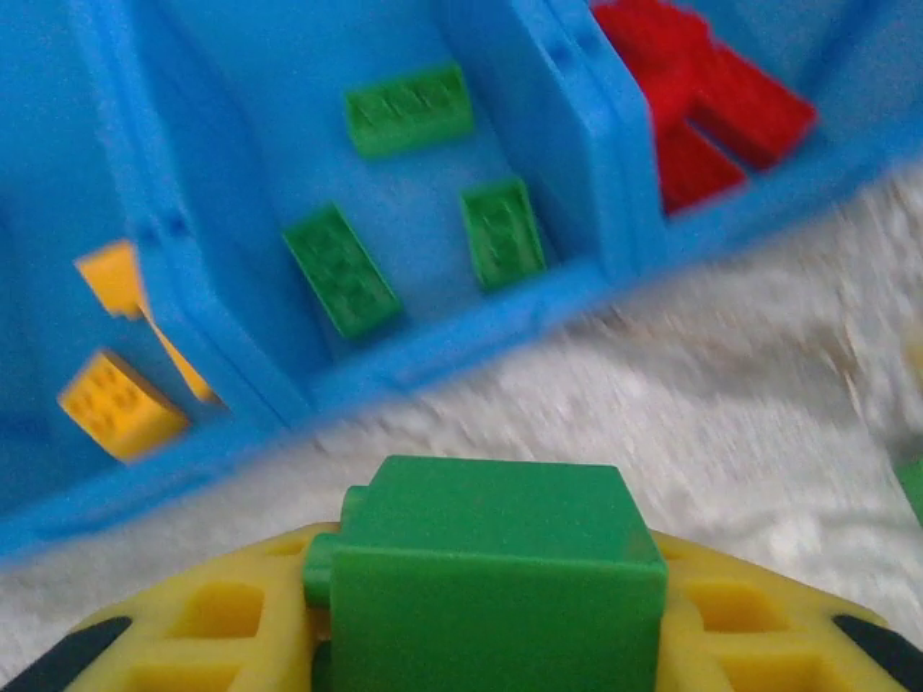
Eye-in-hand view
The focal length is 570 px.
Starting at the middle of the photo, does the path to the square yellow brick at (x=130, y=418) head away from or towards the right border?
Away from

Stretching a string straight from the camera to each, which of the square yellow brick at (x=130, y=418) or the green lego at (x=469, y=575) needs more string?
The square yellow brick

If a detector's box slid from the green lego at (x=469, y=575) onto the square yellow brick at (x=130, y=418) by mistake, did it slide left or right?
Left

With fake shallow focus locked on the nearest part of the scene, which of the green lego at (x=469, y=575) or the square yellow brick at (x=130, y=418) would look softer?
The square yellow brick

